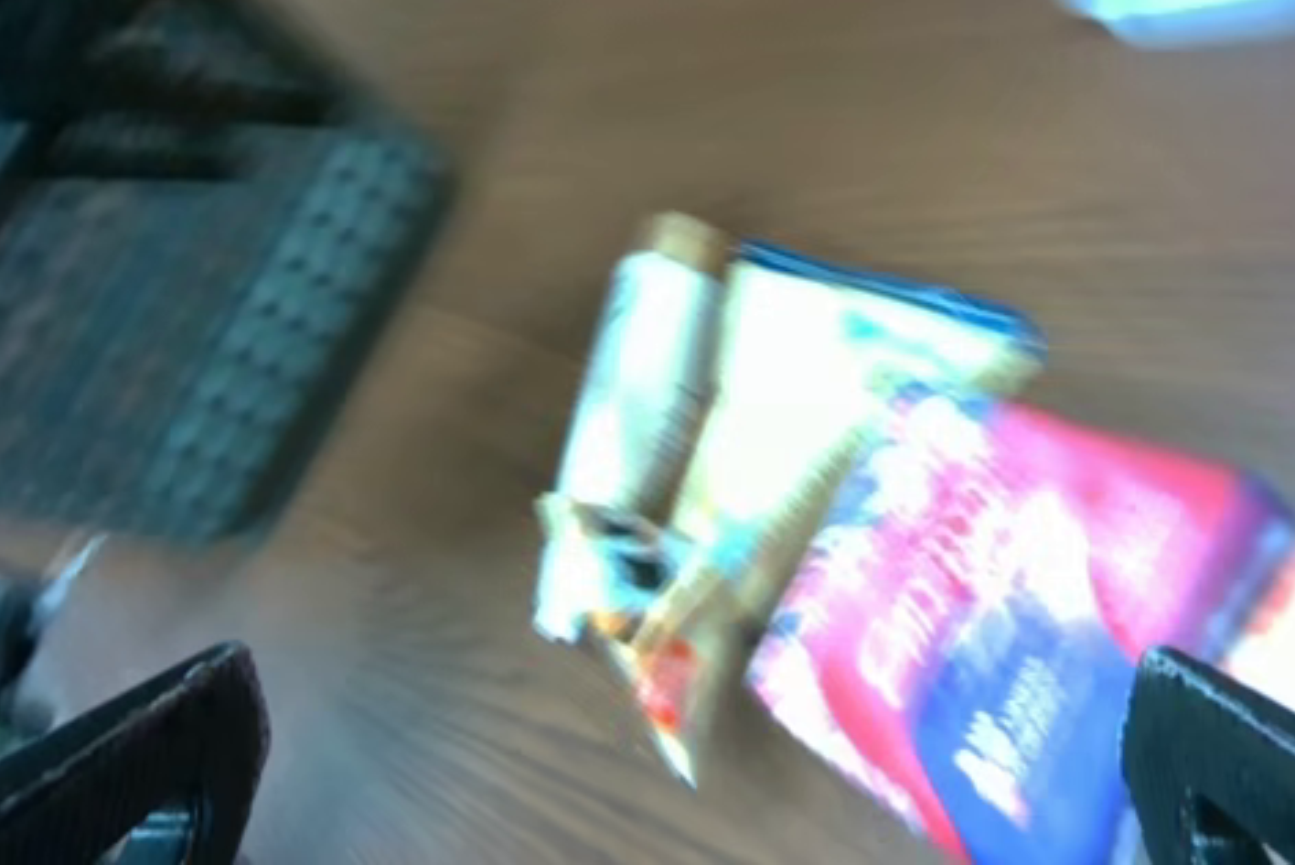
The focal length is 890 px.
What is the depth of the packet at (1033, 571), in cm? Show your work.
Actual size: about 12.8 cm
Endpoints: (893, 809), (1112, 438)
Apparent size = sqrt((1112 - 893)^2 + (809 - 438)^2) = 431 px
Depth = focal length * actual size / apparent size = 890 * 12.8 / 431 = 26.4 cm
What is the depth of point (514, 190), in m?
0.655
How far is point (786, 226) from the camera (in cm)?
46.7
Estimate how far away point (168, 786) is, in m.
0.078
